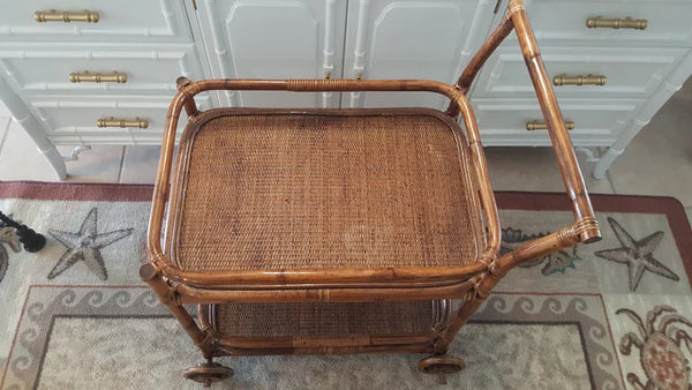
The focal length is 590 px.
The brass bamboo-style handle near <66, 16> is bigger or the cabinet drawer near <581, 62> is bigger? Use a full sentence.
Answer:
Setting the brass bamboo-style handle near <66, 16> against the cabinet drawer near <581, 62>, the bigger one is the cabinet drawer.
how big is the woven rattan lower shelf near <324, 320> lengthwise
Answer in meters. A rough figure will do. Use a full sentence.
Answer:
The longest measurement of the woven rattan lower shelf near <324, 320> is around 0.6m.
Longest side of the cart caster wheel near <441, 366> — how long in meters? A rough figure will do. Use a full sentence.
Answer:
The length of the cart caster wheel near <441, 366> is about 0.1m.
How far apart, point to point, are the cabinet drawer near <581, 62> and the cart caster wheel near <441, 366> in meters? A rough figure will do. Use a full sentence.
Answer:
distance from the cabinet drawer near <581, 62> to the cart caster wheel near <441, 366> is roughly 0.8m
What's the depth to the cart caster wheel near <441, 366> in meters? A rough figure will do. Use a full sentence.
Answer:
The distance between the lens and the cart caster wheel near <441, 366> is 1.4m.
